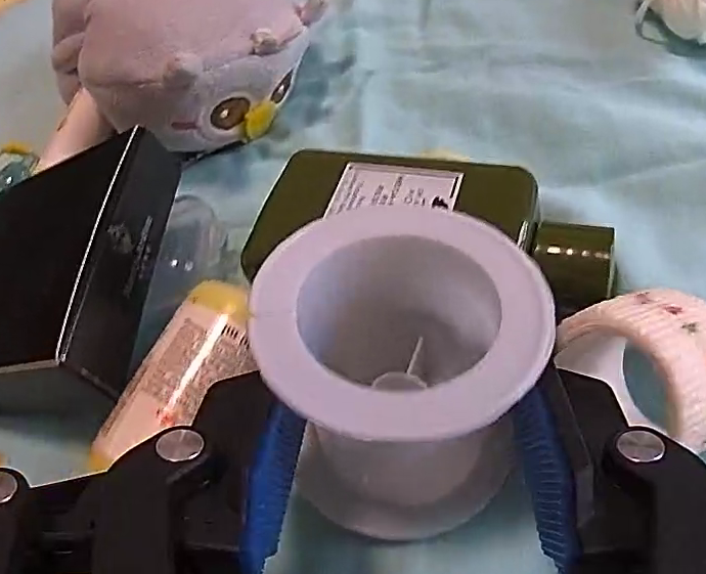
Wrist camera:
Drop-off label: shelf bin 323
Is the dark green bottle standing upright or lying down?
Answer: The dark green bottle is lying down.
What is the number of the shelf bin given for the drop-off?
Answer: Bin 323
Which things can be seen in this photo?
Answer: There is a plush toy, a black box, a dark green bottle, a yellow-capped container, a white spool-like object, a pale patterned ring and a light blue cloth.
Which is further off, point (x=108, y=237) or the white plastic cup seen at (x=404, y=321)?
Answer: point (x=108, y=237)
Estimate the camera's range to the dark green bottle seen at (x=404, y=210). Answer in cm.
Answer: approx. 11.2 centimetres
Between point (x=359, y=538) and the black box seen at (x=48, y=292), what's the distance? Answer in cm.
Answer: approx. 8.7 centimetres
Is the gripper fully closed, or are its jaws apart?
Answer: Open, with jaws apart
